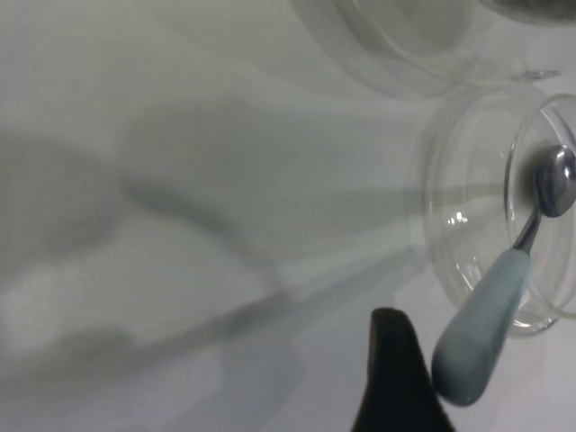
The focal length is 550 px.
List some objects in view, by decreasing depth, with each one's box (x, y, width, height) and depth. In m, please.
1. clear glass cup: [337, 0, 239, 85]; 0.200 m
2. clear glass cup: [424, 84, 152, 251]; 0.199 m

